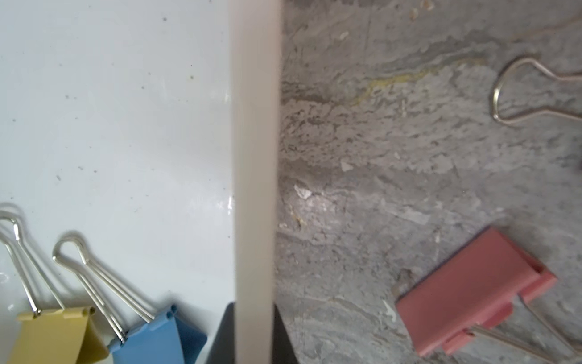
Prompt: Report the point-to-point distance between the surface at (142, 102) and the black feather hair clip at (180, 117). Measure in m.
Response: Can't see any black feather hair clip.

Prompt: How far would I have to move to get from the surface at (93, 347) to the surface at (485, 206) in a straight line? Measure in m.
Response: 0.189

